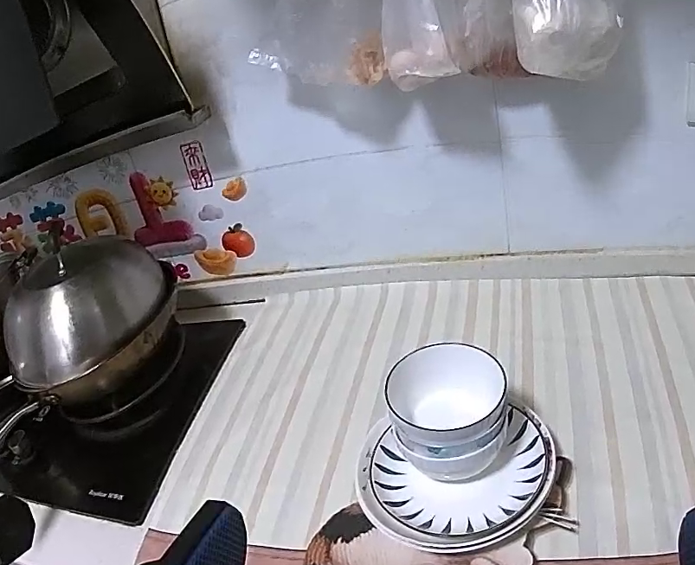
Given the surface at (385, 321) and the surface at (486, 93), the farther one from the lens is the surface at (385, 321).
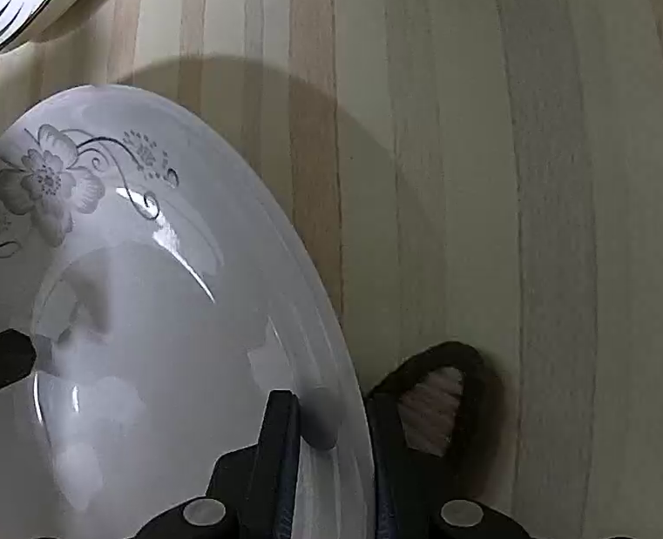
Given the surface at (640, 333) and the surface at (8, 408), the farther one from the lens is the surface at (8, 408).
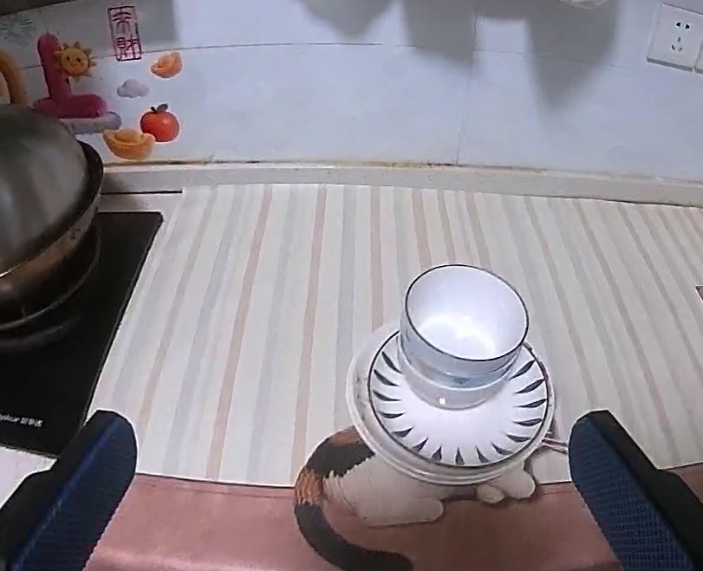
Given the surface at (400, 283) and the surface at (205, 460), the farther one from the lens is the surface at (400, 283).
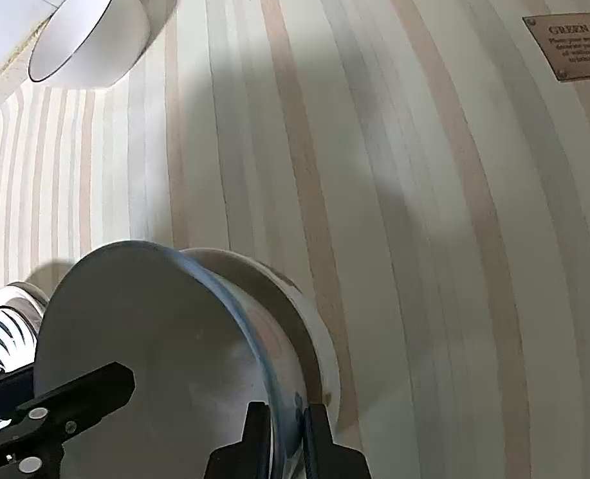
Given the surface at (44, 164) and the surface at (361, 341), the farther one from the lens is the surface at (44, 164).
